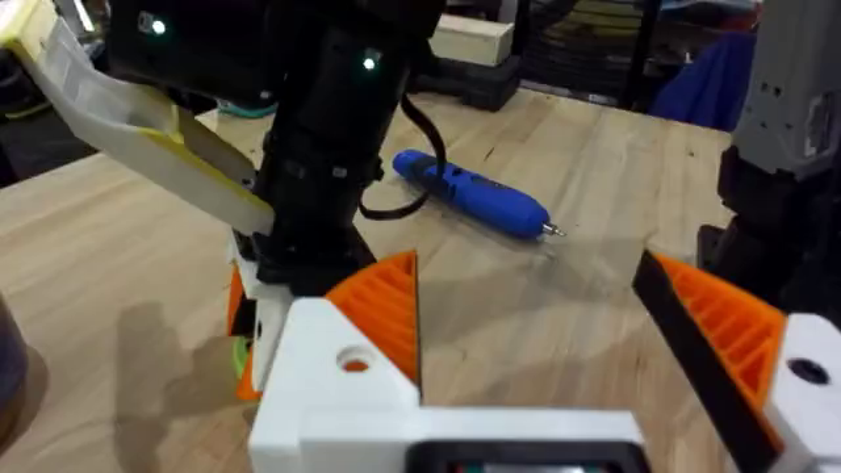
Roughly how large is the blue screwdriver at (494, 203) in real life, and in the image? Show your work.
Physical size: about 21.9 cm
Opposite edges: (393, 163), (564, 232)
Size in the image = sqrt((564 - 393)^2 + (232 - 163)^2) = 184 px
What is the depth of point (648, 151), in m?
0.737
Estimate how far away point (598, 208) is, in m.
0.578
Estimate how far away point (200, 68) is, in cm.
19.5
